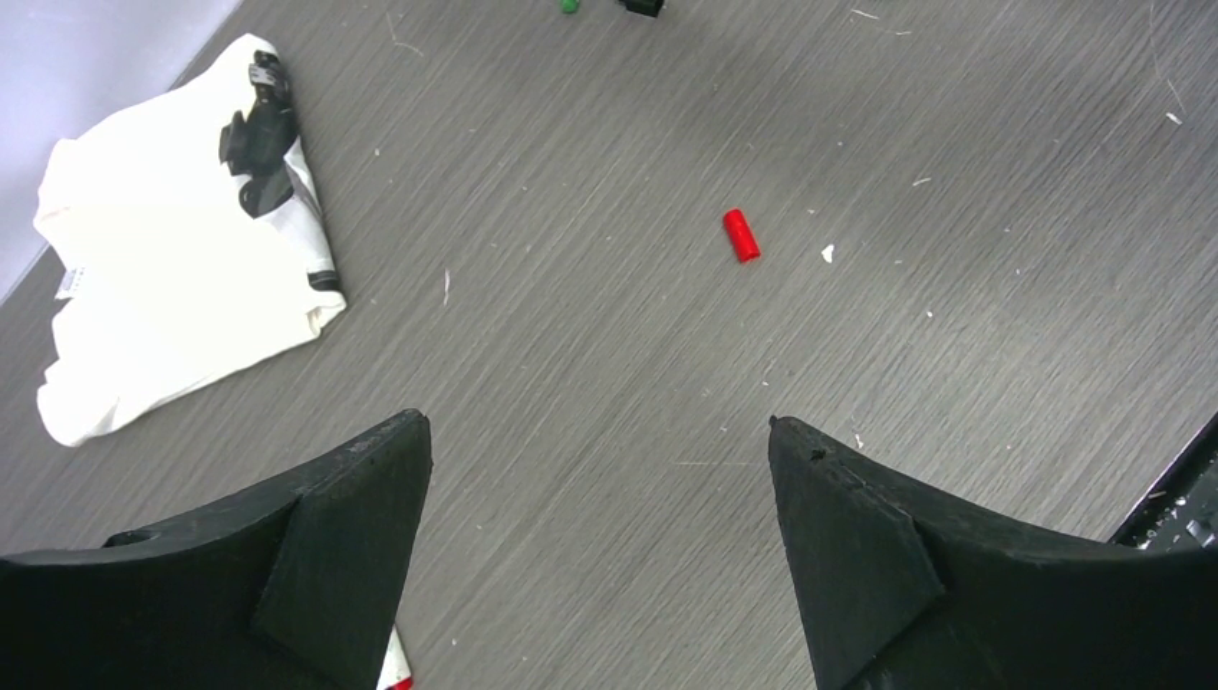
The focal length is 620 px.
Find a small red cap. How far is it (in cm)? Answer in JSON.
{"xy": [733, 222], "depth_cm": 36.3}
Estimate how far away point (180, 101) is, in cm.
47.7
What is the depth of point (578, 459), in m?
0.368
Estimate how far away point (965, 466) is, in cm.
31.6
